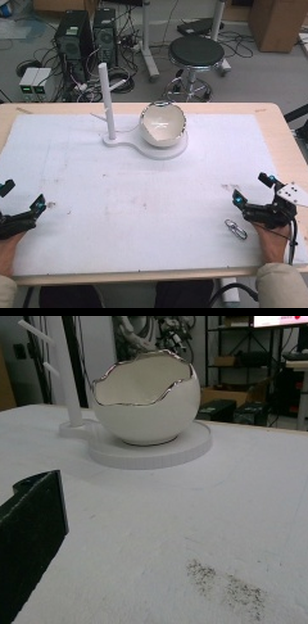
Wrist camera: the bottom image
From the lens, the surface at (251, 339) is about 291.4 cm away.
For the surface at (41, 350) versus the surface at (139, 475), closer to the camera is the surface at (139, 475).
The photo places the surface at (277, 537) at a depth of 19.3 cm.
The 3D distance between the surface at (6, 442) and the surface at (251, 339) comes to 308.2 cm.
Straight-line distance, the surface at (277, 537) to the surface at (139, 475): 15.6 cm.
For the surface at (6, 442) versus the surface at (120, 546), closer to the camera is the surface at (120, 546).
